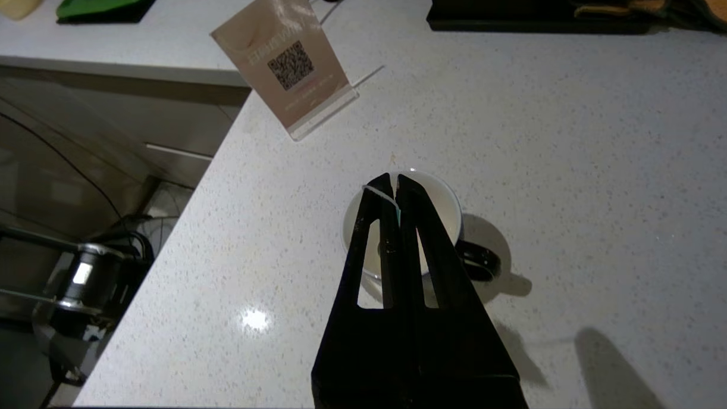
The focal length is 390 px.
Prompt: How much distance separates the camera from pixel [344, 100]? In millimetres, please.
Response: 486 millimetres

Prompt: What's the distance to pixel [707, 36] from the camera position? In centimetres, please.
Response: 37.2 centimetres

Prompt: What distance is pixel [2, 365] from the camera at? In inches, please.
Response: 52.3 inches

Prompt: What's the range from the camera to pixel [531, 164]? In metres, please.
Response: 0.373 metres

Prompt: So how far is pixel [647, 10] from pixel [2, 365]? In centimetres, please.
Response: 195.8 centimetres

